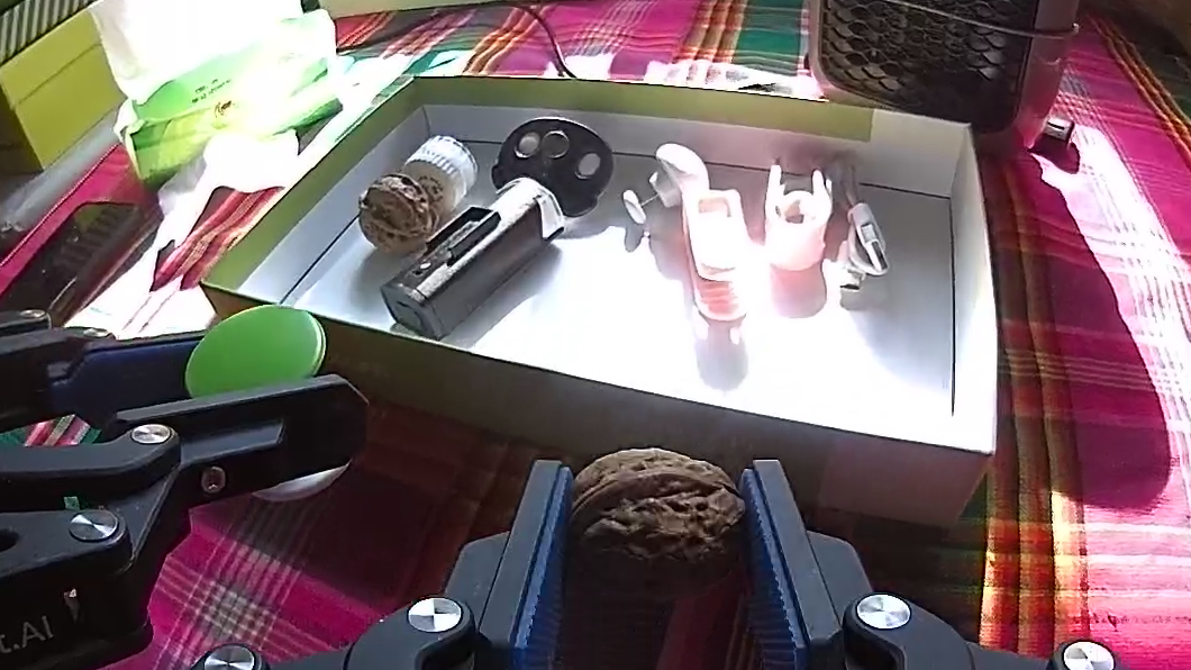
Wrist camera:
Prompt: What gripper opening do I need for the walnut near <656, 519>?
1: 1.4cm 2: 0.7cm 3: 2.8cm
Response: 3

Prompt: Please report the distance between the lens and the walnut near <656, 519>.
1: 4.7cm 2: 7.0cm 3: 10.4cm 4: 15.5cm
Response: 3

